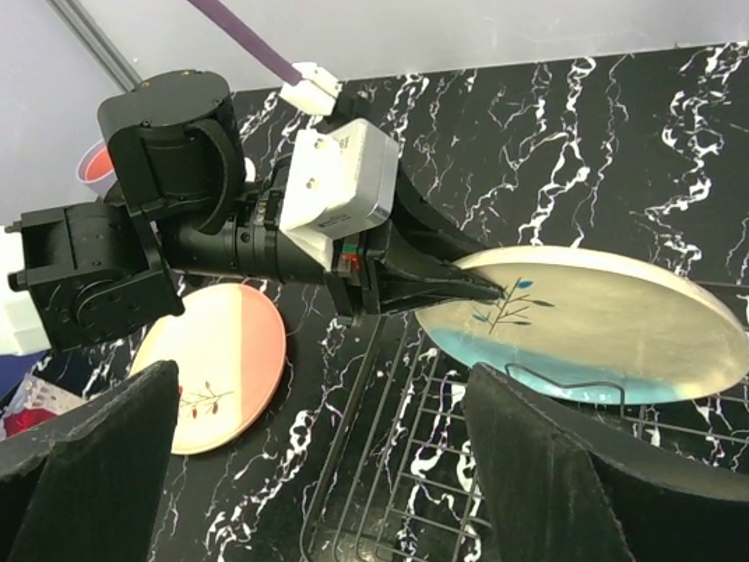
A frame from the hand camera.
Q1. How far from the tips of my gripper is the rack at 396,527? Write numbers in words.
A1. thirty-six centimetres

